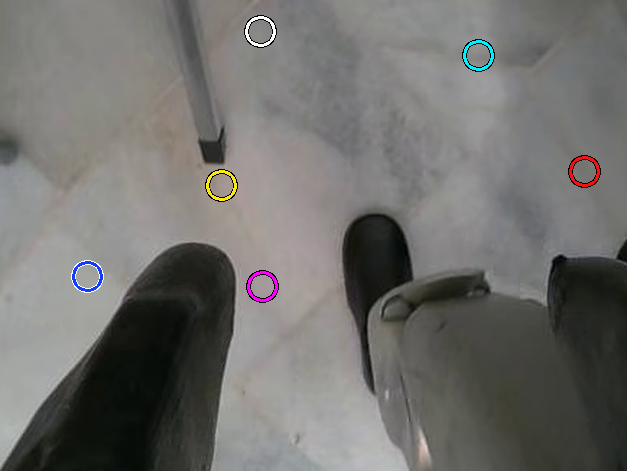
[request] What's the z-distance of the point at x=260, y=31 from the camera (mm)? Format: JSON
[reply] {"result_mm": 611}
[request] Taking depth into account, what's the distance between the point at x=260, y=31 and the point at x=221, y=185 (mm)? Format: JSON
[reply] {"result_mm": 168}
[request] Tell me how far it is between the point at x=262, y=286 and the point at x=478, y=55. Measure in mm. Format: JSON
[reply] {"result_mm": 337}
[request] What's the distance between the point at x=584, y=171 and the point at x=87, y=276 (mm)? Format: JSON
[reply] {"result_mm": 547}
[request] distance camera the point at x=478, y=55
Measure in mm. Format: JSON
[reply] {"result_mm": 604}
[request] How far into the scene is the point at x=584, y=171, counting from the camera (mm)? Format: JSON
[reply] {"result_mm": 610}
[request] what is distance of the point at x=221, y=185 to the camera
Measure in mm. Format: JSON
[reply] {"result_mm": 630}
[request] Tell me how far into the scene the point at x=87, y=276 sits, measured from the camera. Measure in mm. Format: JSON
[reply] {"result_mm": 649}
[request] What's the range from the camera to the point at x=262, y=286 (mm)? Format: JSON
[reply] {"result_mm": 640}
